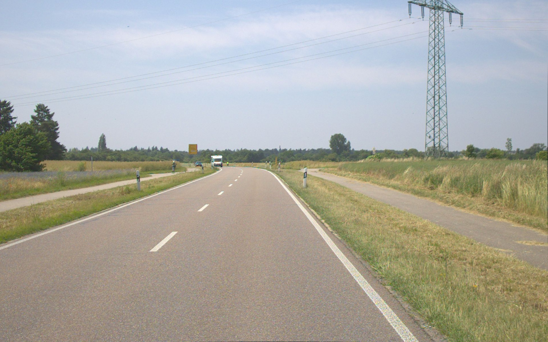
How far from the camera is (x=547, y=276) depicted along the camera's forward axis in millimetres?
14016

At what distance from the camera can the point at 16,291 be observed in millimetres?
11273

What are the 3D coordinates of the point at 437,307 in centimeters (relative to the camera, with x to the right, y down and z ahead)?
(163, 138, 966)

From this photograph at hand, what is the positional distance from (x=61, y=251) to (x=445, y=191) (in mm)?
28884

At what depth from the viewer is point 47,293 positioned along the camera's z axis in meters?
11.0

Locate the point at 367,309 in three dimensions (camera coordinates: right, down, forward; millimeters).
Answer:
(960, 1417, 9818)

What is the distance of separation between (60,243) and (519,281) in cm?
849

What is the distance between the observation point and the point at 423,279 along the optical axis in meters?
11.8

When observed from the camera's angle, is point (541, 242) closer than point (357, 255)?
No

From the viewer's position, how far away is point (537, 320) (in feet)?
29.5

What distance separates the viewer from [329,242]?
17.3 metres

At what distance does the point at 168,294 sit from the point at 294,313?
1.98 meters

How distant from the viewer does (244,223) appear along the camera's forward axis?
2218cm

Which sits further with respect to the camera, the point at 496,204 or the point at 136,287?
the point at 496,204

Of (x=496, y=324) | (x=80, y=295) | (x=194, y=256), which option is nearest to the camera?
(x=496, y=324)

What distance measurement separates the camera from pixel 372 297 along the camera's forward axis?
10.7 metres

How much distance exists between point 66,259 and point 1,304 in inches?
180

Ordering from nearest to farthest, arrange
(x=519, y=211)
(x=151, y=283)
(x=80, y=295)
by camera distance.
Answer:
(x=80, y=295)
(x=151, y=283)
(x=519, y=211)

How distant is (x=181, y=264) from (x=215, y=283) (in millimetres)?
2357

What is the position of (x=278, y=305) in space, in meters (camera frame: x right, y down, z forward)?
(0.07, 1.40, 10.01)

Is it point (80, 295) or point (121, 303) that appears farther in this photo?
point (80, 295)

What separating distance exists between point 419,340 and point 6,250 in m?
10.2

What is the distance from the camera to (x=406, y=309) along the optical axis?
32.3 ft
